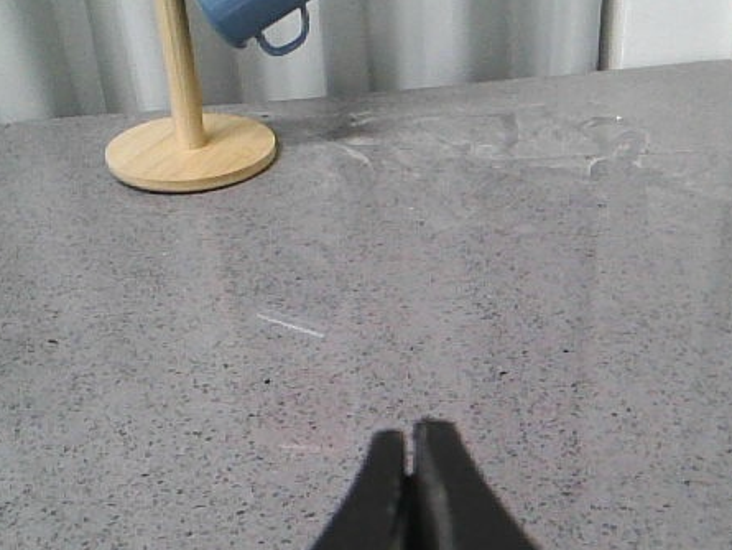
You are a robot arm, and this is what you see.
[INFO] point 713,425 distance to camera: 34.9 cm
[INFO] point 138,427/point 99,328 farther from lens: point 99,328
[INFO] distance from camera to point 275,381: 39.7 cm
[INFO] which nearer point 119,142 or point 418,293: point 418,293
